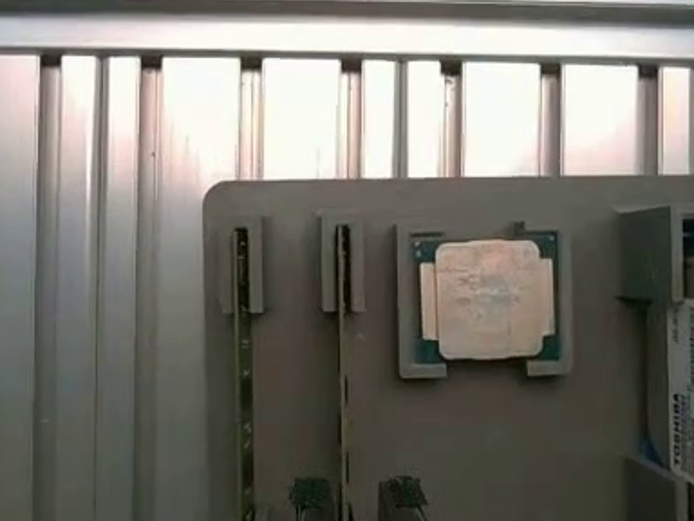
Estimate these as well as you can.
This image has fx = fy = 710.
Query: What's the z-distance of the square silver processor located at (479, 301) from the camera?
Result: 26 centimetres
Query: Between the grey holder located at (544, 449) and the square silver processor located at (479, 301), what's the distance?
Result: 7 centimetres
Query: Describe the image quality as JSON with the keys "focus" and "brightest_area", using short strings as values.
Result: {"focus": "slightly soft", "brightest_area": "metal panels near the top"}
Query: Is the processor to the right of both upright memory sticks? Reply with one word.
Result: Yes
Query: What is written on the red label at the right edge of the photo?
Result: The label is white; it reads TOSHIBA.
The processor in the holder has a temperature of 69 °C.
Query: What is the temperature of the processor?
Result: The processor's temperature is 69 °C.
